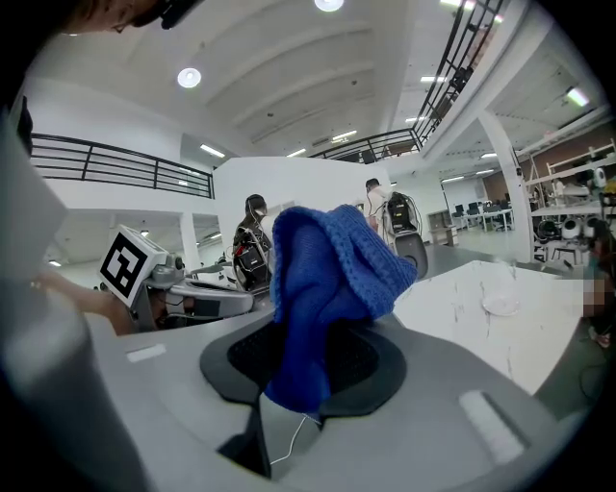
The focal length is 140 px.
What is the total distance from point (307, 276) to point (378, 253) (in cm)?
4.6

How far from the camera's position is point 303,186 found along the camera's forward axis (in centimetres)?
252.5

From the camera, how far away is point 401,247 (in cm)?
112.0

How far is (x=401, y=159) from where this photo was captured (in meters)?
3.121

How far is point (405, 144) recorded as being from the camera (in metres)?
3.101

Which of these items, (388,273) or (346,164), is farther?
(346,164)

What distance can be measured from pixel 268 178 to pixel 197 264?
2297mm

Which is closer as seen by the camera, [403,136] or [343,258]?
[343,258]

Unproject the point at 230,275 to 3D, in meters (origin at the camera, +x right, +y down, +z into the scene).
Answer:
(-1.396, 0.624, 2.406)

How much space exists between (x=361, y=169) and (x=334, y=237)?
2610 mm

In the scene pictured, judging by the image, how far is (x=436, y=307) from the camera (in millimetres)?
397

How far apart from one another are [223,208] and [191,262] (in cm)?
146.3

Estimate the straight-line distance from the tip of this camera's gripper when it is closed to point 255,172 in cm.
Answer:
328.7

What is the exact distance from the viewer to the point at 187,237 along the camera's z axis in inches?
96.93

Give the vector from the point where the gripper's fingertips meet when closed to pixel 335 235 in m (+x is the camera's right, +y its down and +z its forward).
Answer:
(0.024, -0.056, -0.021)

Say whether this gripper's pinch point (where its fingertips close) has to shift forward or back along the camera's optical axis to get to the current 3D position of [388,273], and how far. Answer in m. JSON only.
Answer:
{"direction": "back", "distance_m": 0.025}

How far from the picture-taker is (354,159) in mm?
3718

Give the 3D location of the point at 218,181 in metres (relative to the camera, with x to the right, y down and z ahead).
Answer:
(-2.274, -1.524, 3.183)

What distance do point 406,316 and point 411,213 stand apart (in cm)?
105.6

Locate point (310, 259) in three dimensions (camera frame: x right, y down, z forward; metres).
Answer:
(0.002, 0.012, 0.087)

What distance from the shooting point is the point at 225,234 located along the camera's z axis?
3135 mm

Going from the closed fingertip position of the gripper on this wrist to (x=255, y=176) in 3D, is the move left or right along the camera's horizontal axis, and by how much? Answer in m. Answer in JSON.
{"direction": "left", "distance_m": 1.092}

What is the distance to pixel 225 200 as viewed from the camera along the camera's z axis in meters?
3.122

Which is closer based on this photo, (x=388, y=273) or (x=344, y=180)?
(x=388, y=273)

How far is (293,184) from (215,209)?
2162 millimetres
